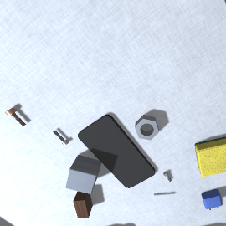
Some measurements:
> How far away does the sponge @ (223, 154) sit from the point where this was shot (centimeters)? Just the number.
32.2
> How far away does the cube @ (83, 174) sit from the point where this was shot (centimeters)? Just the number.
36.4
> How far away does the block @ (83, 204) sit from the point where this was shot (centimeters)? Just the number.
40.9
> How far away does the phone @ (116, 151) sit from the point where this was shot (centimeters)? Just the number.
38.2
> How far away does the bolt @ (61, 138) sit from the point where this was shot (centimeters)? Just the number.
39.2
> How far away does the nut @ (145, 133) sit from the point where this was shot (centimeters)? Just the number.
35.5
